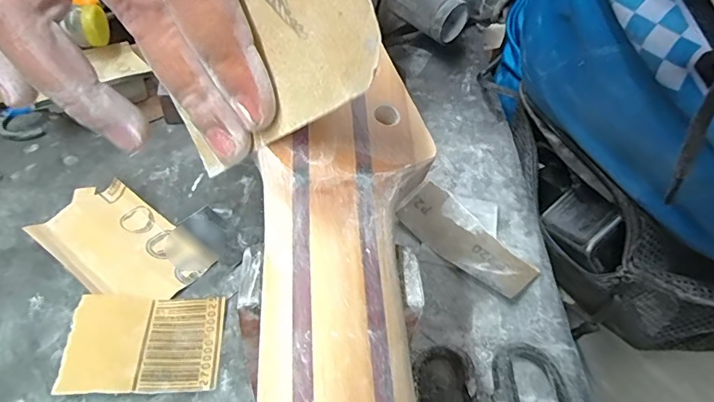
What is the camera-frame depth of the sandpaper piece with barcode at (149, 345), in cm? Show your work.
Opposite edges: (65, 345), (220, 345)
Real size across the view: about 7.6 cm
Apparent size = 220 - 65 = 155 px
Focal length: about 460 px
Distance = focal length * real size / apparent size = 460 * 7.6 / 155 = 22.6 cm
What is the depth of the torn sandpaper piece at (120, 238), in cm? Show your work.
Opposite edges: (74, 190), (182, 289)
Real size across the view: about 8.4 cm
Apparent size = sqrt((182 - 74)^2 + (289 - 190)^2) = 147 px
Distance = focal length * real size / apparent size = 460 * 8.4 / 147 = 26.3 cm
